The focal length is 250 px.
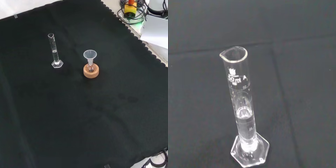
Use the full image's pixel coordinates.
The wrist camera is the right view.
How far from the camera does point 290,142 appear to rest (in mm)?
417

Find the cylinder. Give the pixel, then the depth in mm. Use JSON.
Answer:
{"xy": [241, 111], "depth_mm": 330}

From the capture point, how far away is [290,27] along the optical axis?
0.652m

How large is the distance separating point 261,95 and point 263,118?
0.057 meters

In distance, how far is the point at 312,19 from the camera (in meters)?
0.672

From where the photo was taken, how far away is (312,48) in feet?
1.921

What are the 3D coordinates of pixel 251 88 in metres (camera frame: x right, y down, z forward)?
(0.000, 0.009, 0.512)

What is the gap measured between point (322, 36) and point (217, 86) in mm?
284

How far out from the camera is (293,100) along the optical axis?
48.0 centimetres

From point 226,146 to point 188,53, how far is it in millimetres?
281

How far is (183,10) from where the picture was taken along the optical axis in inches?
29.95

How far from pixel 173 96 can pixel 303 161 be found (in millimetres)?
281

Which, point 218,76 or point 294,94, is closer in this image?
point 294,94

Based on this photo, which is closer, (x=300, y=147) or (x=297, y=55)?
(x=300, y=147)

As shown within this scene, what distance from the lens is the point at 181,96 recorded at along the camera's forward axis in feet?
1.670

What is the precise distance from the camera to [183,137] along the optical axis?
440 mm

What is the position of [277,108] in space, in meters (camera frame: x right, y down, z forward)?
(0.048, 0.045, 0.470)

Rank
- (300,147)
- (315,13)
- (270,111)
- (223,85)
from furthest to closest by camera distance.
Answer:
(315,13) → (223,85) → (270,111) → (300,147)
